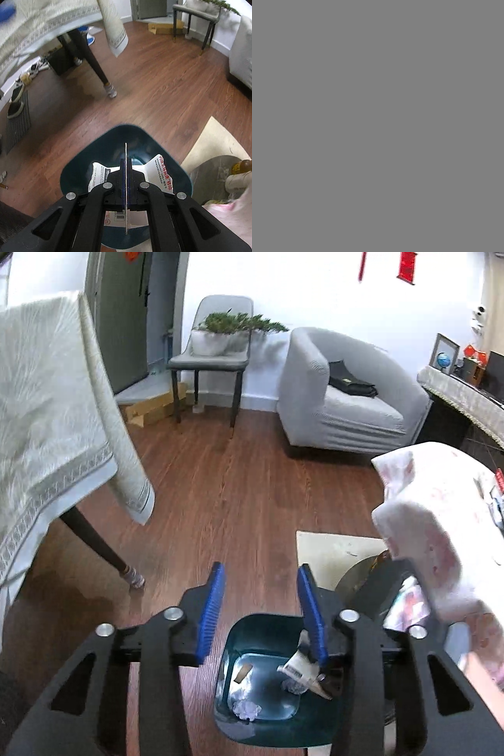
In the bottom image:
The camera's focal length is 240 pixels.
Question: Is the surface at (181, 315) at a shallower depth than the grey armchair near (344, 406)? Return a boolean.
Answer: false

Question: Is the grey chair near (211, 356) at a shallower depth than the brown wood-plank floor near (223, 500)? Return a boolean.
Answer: false

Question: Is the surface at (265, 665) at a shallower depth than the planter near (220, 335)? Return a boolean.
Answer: true

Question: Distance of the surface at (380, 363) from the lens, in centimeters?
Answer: About 108.0 centimeters.

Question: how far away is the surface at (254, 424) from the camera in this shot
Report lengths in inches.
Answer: It's 57.3 inches away.

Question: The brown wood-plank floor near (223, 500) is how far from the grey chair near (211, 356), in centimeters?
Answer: roughly 79.2 centimeters

